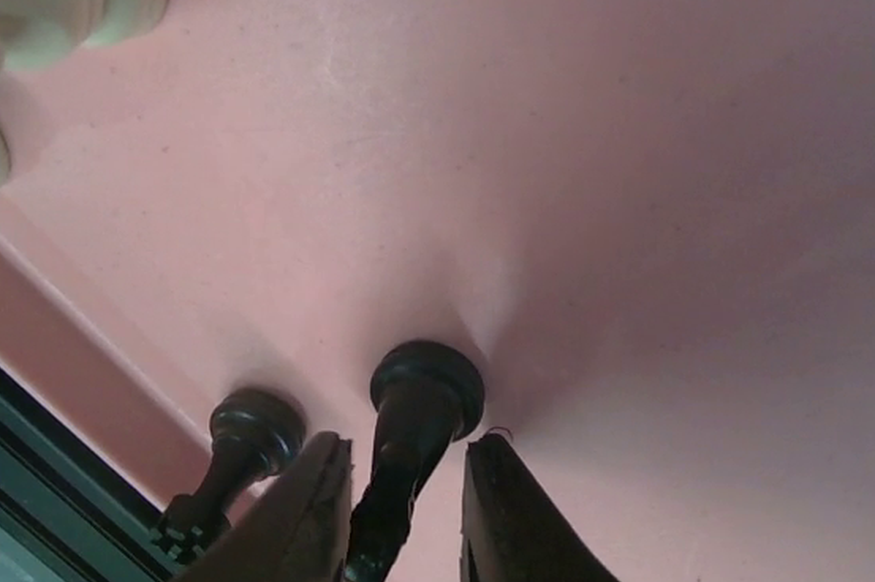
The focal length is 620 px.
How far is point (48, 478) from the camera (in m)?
0.16
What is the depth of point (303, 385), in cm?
10.7
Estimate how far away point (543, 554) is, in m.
0.06
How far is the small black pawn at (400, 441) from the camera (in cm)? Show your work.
True size ≈ 2.9 cm
Edge pixels: (352, 523), (455, 349)
Size in the image = √((455 - 352)² + (523 - 349)²) = 202 px
Distance from the camera = focal length · true size / size in the image = 620 · 2.9 / 202 = 8.9 cm
